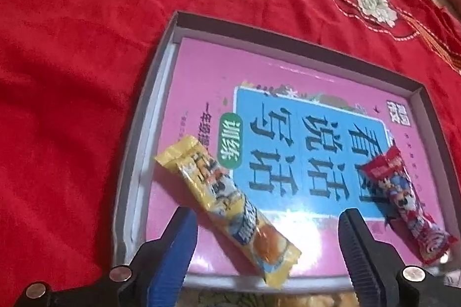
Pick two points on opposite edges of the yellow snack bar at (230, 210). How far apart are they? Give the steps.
Actual size ≈ 2.8 cm
Opposite edges: (214, 225), (246, 196)
Size in pixels = √((246 - 214)² + (225 - 196)²) = 43 px
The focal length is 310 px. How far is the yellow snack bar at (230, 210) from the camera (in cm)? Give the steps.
Depth = focal length · actual size / size in pixels = 310 · 2.8 / 43 = 20.2 cm
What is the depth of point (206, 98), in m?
0.25
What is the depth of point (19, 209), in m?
0.14
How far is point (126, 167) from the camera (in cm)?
17.4
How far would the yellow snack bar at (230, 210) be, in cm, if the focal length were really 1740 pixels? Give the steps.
Depth = focal length · actual size / size in pixels = 1740 · 2.8 / 43 = 113.3 cm
